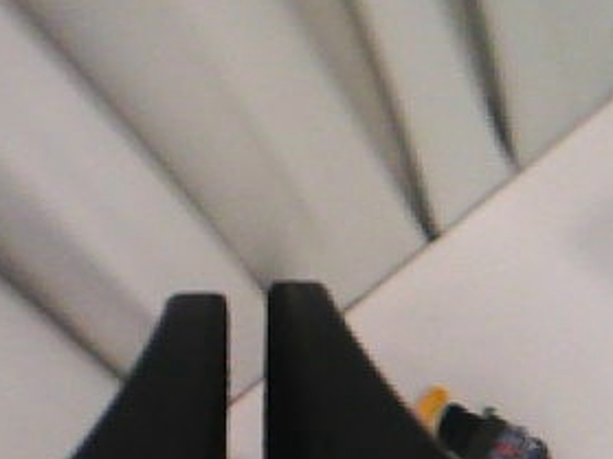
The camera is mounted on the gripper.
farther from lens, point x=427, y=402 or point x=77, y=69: Point x=427, y=402
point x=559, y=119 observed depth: 80.1 cm
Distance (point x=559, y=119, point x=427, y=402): 24.1 cm
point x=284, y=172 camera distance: 65.2 cm
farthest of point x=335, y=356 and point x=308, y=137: Point x=308, y=137
